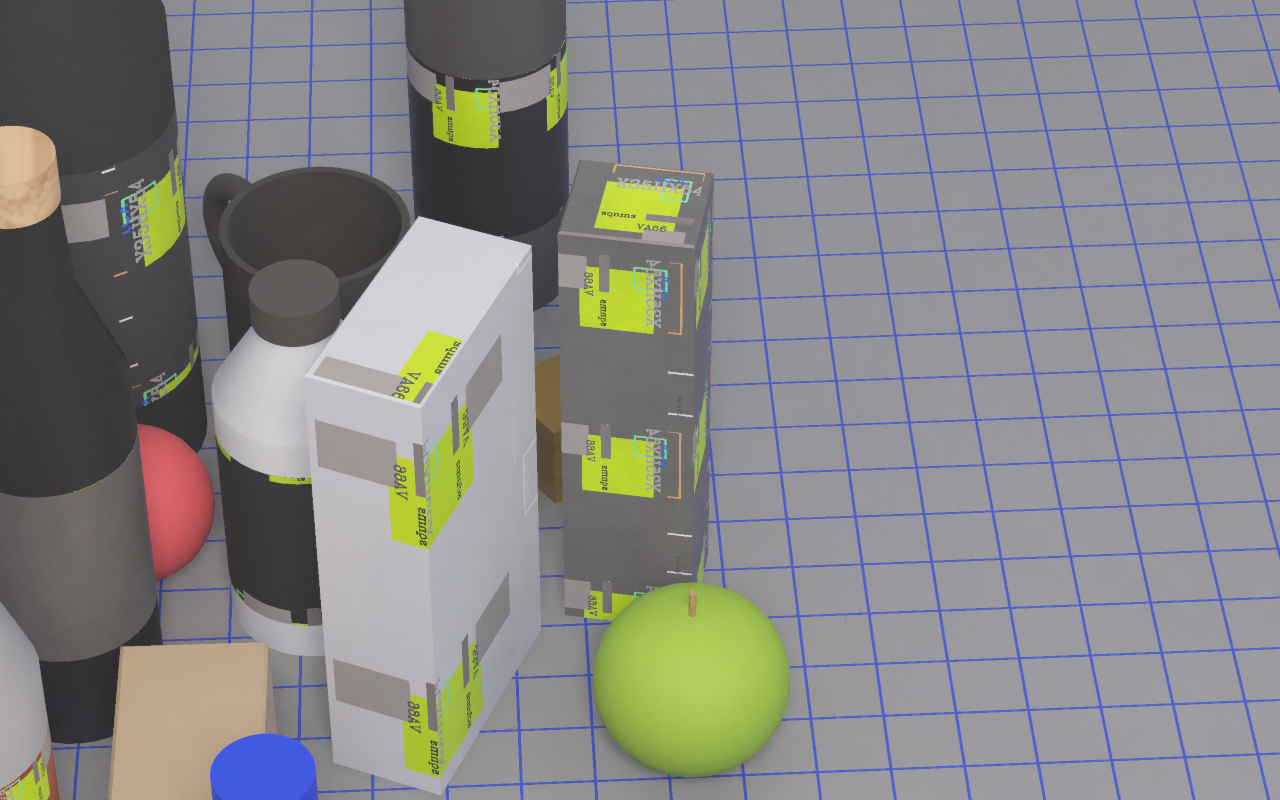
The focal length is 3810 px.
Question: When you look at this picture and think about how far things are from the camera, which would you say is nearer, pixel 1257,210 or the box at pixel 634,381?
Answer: the box at pixel 634,381

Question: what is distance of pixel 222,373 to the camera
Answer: ~1.29 m

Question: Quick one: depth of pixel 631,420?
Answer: ~1.29 m

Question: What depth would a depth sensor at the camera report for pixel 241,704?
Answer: ~1.23 m

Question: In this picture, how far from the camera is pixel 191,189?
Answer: ~1.54 m

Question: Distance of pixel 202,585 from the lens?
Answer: ~1.36 m

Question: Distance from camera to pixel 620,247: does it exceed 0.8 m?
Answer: yep

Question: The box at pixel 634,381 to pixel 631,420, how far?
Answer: ~0.02 m

